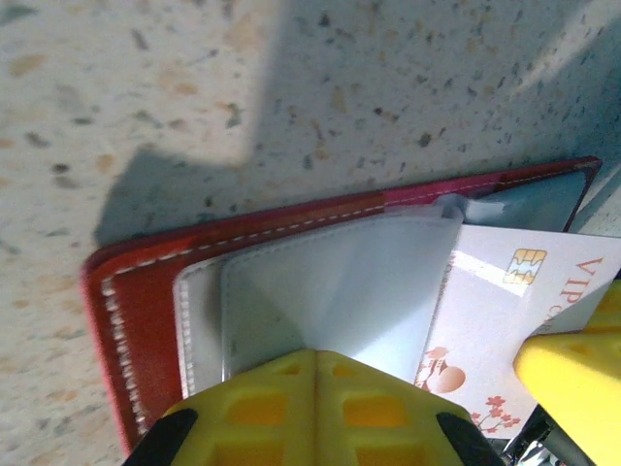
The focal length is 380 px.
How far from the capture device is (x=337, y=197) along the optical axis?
7.7cm

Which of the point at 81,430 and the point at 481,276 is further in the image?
the point at 481,276

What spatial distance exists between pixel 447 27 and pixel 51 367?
0.092m

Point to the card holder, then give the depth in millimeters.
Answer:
[136, 291], 58 millimeters

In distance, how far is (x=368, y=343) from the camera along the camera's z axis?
0.327ft

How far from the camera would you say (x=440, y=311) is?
4.34 inches

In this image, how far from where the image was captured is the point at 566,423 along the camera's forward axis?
108 mm

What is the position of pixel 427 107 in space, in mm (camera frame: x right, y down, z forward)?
(25, -26, 79)

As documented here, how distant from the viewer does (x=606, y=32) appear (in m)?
0.105

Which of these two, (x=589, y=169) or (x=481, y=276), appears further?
(x=589, y=169)

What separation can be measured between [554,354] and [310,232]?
85mm

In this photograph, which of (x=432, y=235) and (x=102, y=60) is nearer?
(x=102, y=60)

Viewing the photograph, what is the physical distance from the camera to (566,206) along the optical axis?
12.7cm

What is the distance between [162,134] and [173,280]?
2.3 cm

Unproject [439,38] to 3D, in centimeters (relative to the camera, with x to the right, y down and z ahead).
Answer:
(2.5, -3.7, 7.2)

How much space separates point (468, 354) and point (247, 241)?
0.293 feet

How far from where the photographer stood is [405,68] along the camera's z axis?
7.1 centimetres

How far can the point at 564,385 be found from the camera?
106mm
